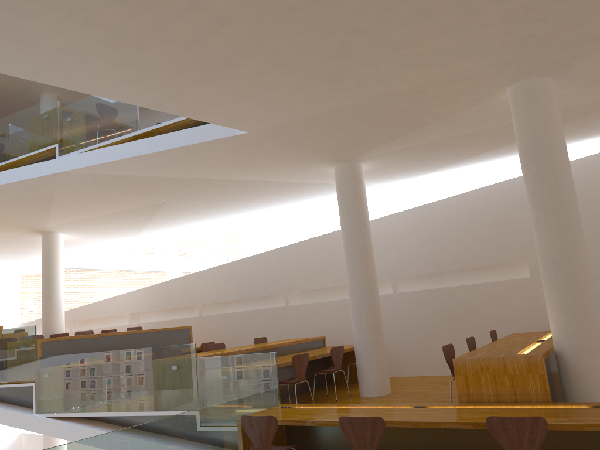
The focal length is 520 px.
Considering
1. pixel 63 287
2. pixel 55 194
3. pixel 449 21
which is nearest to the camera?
pixel 449 21

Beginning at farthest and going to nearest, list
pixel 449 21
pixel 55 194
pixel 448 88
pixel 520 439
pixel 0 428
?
pixel 0 428
pixel 55 194
pixel 448 88
pixel 449 21
pixel 520 439

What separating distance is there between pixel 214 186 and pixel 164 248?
159 inches

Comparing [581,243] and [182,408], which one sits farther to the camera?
[182,408]

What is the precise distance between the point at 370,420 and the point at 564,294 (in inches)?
85.4

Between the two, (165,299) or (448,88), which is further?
(165,299)

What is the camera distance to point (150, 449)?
4.20 m

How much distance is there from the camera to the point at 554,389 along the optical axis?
15.2 feet

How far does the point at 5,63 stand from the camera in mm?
3717

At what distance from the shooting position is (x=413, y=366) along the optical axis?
857cm

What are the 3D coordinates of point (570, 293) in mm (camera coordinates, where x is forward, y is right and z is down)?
(4647, 2424, 611)

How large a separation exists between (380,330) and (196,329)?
5.23 metres

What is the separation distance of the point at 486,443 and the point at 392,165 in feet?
14.5

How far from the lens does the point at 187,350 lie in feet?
20.4

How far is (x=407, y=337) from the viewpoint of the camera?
8.68 meters

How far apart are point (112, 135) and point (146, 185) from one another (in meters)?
1.26

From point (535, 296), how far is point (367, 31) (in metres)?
5.47

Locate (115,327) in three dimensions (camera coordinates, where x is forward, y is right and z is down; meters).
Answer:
(12.41, -4.42, 2.44)

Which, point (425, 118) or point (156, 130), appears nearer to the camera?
point (425, 118)

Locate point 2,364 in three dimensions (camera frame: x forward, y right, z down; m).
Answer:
(7.69, -4.40, 2.06)

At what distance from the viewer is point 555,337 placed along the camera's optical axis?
187 inches

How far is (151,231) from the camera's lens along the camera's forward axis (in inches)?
442

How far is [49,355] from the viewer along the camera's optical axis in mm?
7592
